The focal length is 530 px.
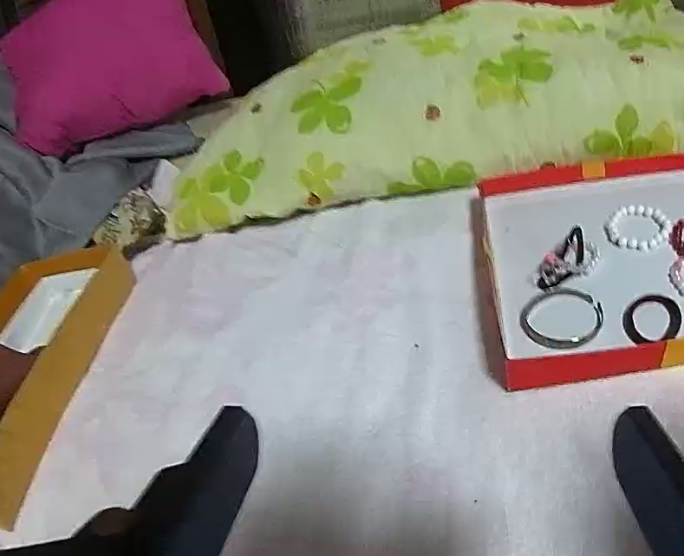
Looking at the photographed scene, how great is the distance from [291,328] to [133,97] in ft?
1.88

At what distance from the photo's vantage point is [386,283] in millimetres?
500

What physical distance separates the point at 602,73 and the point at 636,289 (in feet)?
0.97

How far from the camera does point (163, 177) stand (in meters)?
0.79

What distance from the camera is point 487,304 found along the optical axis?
0.44 metres

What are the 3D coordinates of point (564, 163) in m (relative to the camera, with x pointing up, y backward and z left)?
(0.131, -0.555, -0.250)

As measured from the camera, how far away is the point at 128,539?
7.6 centimetres

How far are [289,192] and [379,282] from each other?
20.0 cm

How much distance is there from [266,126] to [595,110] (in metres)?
0.41

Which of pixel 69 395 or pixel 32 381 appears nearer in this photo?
pixel 32 381

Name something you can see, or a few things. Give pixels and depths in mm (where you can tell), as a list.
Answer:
- orange box (24, 415): 435 mm
- green-leaf pillow (502, 93): 566 mm
- silver bangle (562, 318)
- red tray (658, 361): 319 mm
- pink cushion (111, 49): 798 mm
- black ring (653, 318)

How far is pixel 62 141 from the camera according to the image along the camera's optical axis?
795mm

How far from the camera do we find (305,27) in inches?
44.33

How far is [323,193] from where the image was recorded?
2.068 ft

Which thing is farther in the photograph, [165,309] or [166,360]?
[165,309]

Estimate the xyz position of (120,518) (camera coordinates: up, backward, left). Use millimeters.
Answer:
(-41, -81, 40)

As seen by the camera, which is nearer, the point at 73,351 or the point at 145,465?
the point at 145,465

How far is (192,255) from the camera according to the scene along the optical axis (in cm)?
65.7
